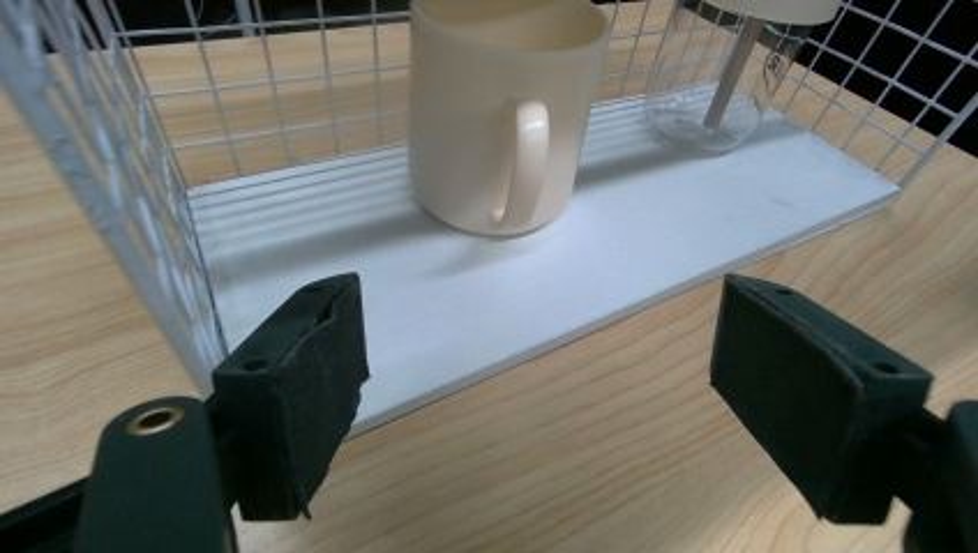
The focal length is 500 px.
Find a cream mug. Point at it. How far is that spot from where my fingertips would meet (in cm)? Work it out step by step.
Where the fingertips would meet: at (531, 309), depth ≈ 11.4 cm
Cream mug: at (501, 118), depth ≈ 19.1 cm
Forward = object depth - fingertip depth = 19.1 - 11.4 = 7.7 cm
Right of the fingertips ≈ -0.5 cm
Down from the fingertips ≈ -6.8 cm
Distance = sqrt(forward^2 + right^2 + down^2) = sqrt(7.7^2 + (-0.5)^2 + (-6.8)^2) = 10.3 cm
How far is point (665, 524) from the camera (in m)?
0.177
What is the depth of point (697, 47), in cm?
27.0
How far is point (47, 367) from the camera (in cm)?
18.9
